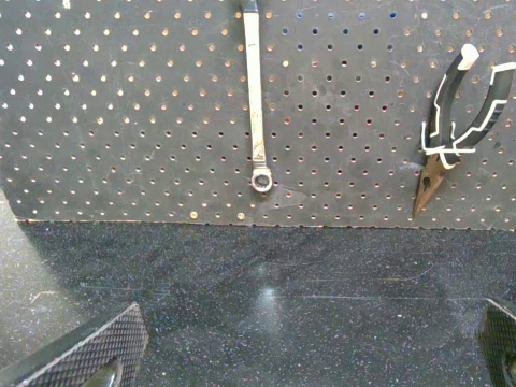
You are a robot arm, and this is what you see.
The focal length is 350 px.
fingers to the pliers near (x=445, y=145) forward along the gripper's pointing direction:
0.255 m
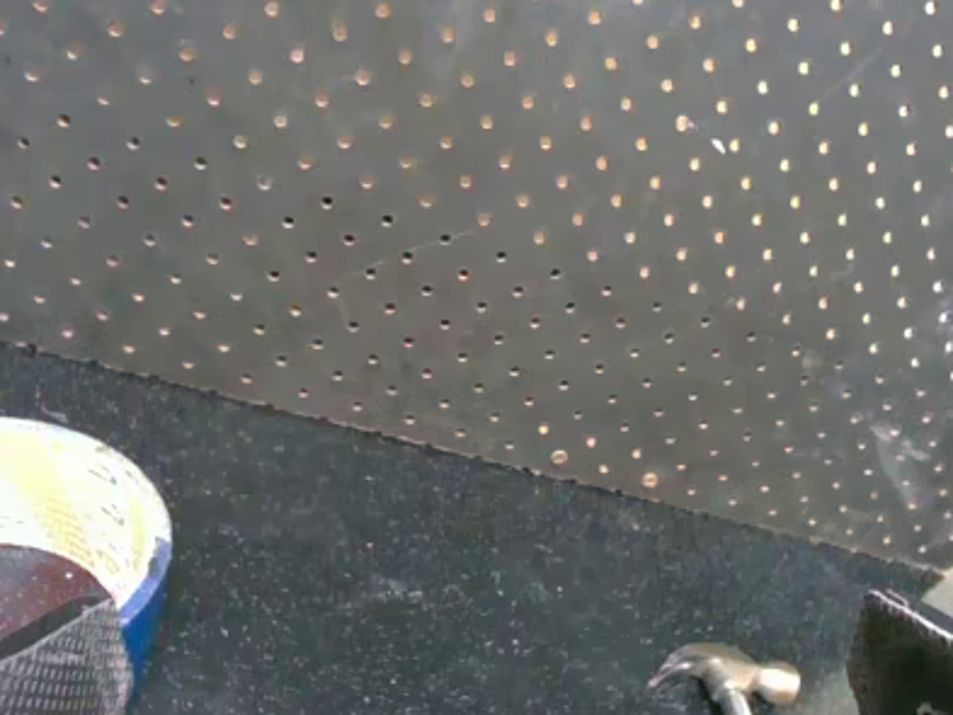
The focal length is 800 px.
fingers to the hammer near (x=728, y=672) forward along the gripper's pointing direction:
0.144 m
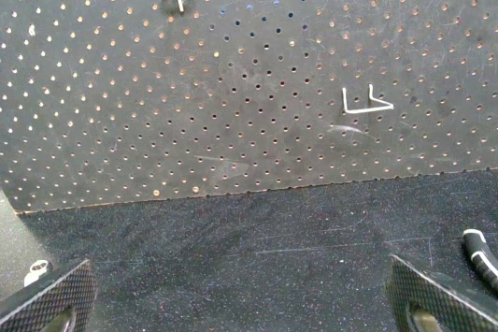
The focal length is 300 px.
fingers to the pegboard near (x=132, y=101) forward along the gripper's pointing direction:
0.256 m
